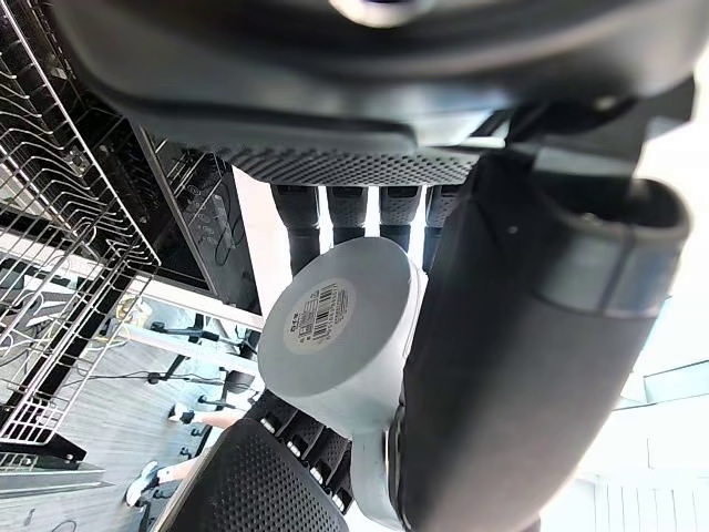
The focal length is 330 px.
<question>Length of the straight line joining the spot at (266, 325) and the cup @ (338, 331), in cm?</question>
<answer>Looks like 3.8 cm.</answer>
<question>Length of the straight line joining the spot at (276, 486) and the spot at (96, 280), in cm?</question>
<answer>Looks like 66.3 cm.</answer>
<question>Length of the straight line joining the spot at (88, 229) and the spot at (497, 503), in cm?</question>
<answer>Looks like 67.2 cm.</answer>
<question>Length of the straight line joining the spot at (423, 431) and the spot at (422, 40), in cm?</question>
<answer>Looks like 6.0 cm.</answer>
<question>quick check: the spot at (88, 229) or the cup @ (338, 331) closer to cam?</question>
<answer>That's the cup @ (338, 331).</answer>
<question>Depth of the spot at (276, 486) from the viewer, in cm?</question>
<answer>Depth: 12.6 cm.</answer>
